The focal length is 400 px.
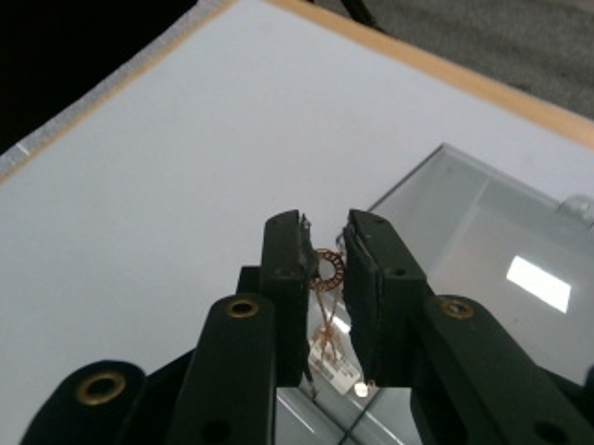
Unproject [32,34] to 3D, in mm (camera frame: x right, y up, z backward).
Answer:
(-632, 451, -946)

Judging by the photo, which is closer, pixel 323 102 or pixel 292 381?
pixel 292 381

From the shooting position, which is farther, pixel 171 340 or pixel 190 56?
pixel 190 56

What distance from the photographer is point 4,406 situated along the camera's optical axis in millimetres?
242

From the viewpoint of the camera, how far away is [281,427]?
0.213 m

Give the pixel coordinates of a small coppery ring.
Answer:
(329, 267)

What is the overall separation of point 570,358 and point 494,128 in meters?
0.157

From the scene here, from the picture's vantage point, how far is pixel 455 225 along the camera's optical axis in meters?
0.255

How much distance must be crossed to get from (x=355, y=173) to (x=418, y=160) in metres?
0.045

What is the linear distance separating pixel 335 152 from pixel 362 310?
22.2 cm

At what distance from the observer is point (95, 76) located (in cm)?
112.6

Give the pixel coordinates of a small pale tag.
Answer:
(333,364)

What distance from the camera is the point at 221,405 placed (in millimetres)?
51

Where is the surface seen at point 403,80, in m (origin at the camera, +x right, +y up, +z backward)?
(0.084, 0.112, -0.320)

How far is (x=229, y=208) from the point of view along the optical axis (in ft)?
0.939

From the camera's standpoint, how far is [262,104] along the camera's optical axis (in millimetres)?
330

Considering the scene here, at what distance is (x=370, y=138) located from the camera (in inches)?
11.74

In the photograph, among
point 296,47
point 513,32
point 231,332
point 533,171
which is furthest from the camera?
point 513,32

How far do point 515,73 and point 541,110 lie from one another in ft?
3.358
